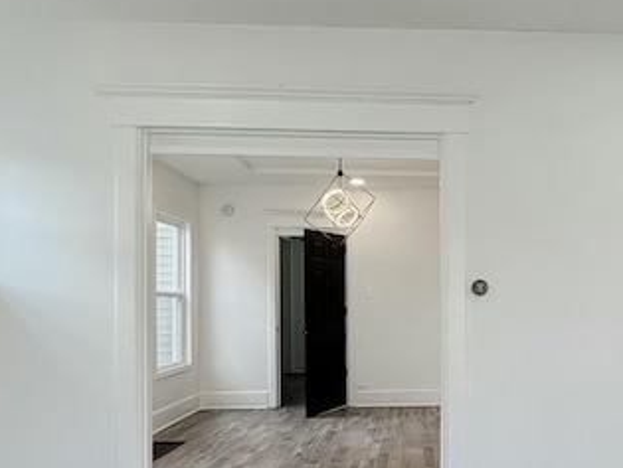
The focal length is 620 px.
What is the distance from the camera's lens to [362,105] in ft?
10.9

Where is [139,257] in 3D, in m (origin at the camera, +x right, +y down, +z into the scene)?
(-0.84, 0.14, 3.41)

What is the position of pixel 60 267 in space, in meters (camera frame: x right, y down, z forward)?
(-1.22, 0.20, 3.44)

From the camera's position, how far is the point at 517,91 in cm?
322

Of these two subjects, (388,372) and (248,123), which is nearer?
(248,123)

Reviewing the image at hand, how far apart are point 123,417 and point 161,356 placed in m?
3.78

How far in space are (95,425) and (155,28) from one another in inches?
80.0

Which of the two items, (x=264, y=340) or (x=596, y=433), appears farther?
(x=264, y=340)

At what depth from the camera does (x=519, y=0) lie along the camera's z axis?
292cm

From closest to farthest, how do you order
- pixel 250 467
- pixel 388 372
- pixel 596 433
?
pixel 596 433, pixel 250 467, pixel 388 372

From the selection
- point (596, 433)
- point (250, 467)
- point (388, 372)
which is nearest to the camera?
point (596, 433)

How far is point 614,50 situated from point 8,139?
123 inches

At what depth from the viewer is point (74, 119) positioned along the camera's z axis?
352 cm

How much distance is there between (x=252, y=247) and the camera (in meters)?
7.68

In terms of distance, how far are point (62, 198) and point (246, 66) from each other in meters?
1.14

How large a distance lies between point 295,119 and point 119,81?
89 centimetres

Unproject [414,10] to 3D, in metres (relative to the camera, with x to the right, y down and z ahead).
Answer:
(0.52, -1.07, 3.12)

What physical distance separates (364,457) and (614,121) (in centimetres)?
325

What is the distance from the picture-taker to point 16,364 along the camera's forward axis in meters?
3.40

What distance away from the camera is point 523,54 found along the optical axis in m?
3.23

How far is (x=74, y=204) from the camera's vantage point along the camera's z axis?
3469 mm

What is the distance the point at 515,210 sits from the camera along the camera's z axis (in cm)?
315

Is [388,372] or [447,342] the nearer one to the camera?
[447,342]
